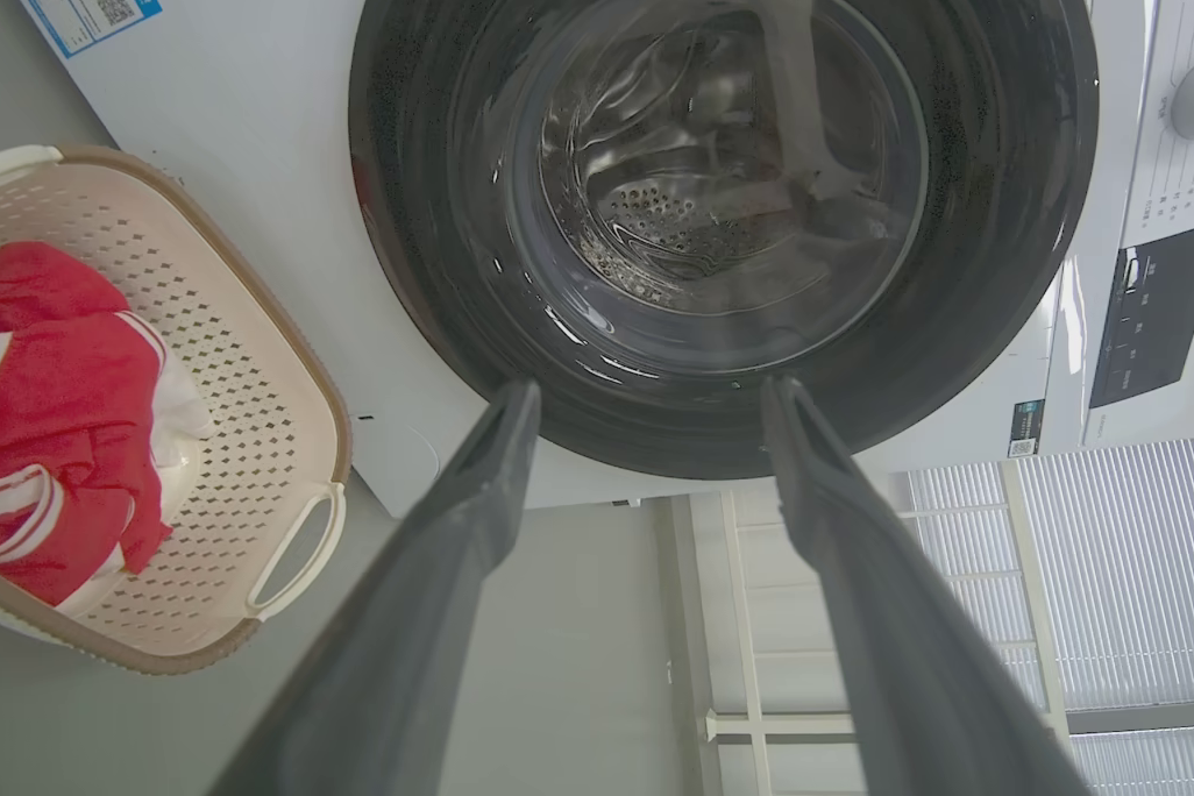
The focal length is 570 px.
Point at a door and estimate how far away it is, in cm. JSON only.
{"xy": [1003, 190], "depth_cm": 36.3}
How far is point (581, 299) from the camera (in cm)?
49.7
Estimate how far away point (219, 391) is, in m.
0.470
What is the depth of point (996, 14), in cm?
31.1
